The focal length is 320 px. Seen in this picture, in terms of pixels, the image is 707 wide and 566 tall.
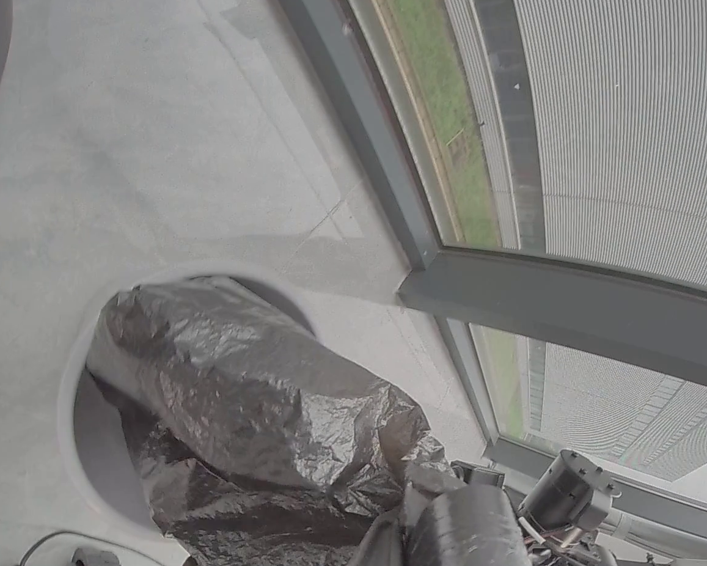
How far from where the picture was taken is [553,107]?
40.7 cm

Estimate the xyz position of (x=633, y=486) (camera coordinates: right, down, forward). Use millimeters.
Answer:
(1490, 1026, 1050)

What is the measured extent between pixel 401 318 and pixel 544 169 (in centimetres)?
46.9

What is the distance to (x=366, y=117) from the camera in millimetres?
549

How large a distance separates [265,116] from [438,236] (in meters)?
0.47

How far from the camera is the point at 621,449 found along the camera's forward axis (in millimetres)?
946

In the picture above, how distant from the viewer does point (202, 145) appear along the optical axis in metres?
0.41

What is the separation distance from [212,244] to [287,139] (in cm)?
20.3

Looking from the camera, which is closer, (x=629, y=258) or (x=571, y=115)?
(x=571, y=115)

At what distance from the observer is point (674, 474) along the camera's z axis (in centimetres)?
80.6

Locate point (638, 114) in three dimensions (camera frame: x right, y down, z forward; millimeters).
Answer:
(382, -264, 324)

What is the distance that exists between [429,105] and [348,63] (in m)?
0.16

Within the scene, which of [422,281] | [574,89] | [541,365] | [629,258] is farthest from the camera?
[541,365]

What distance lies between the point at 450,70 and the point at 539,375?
3.126ft

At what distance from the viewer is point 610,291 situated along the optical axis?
49.0 cm

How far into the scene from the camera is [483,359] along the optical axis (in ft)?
3.57

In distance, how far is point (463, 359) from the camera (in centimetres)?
101.2

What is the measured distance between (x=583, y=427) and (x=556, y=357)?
0.53 metres

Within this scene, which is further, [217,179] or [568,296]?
[568,296]

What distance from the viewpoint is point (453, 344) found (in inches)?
37.69

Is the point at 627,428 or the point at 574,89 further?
the point at 627,428

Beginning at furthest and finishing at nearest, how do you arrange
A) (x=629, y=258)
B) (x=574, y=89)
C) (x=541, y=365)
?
(x=541, y=365)
(x=629, y=258)
(x=574, y=89)

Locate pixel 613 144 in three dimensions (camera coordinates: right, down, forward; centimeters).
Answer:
(37.9, -23.4, 38.0)
